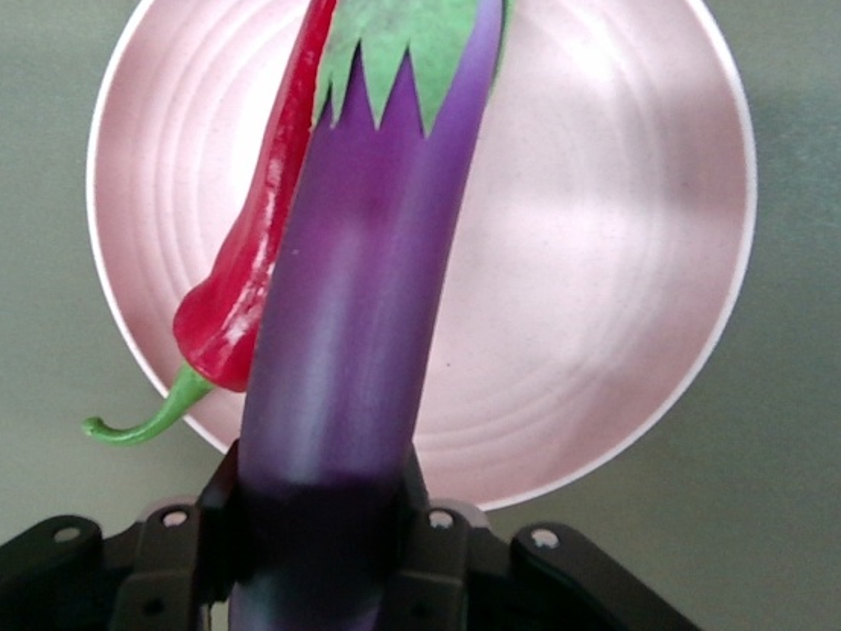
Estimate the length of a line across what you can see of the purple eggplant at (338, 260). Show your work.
Real span ~ 3.3 cm
Edges: (282, 248), (441, 283)
Apparent span = sqrt((441 - 282)**2 + (283 - 248)**2) = 163 px
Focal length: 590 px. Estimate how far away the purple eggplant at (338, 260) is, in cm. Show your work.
Distance = focal length * real span / apparent span = 590 * 3.3 / 163 = 11.9 cm
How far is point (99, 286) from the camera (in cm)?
22.4
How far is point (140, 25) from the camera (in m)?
0.169
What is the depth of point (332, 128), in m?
0.117
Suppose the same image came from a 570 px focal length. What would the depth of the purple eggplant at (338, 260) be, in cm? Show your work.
Distance = focal length * real span / apparent span = 570 * 3.3 / 163 = 11.5 cm
